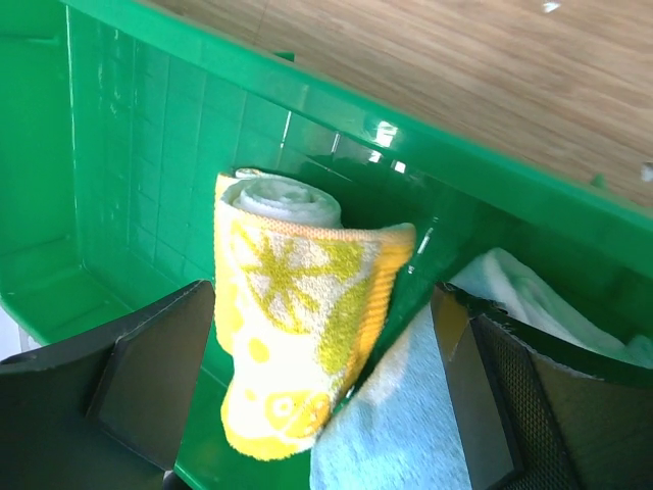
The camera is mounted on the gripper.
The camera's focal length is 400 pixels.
How much distance separates the camera from point [133, 165]? Measure in inches. A rough figure will do.
=> 10 in.
Tell me the distance between point [54, 141] and point [71, 421]. Measure in inches. A rough figure will do.
=> 11 in.
Depth order question: does point [153, 55] come after point [472, 383] going away from the camera?
=> Yes.
Does point [54, 141] or point [293, 145] sit farther from the camera?
=> Point [54, 141].
Let me know the depth of point [355, 437]. Measure in inches. A rough figure will do.
=> 7 in.
Estimate the camera's range to point [71, 421]. Measure in inches. A rough figure will do.
=> 3 in.
Work out how far point [472, 383] is from point [133, 165]. Measure in inches. A rough figure will do.
=> 9 in.
how far apart point [293, 145] and point [355, 437]
Measure in inches. A rough figure will do.
=> 5 in.
